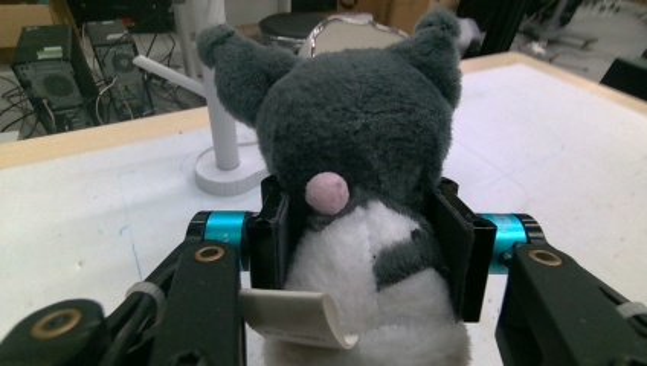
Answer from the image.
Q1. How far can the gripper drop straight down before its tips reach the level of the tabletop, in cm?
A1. 12.0

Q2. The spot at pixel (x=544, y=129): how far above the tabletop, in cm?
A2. 0.0

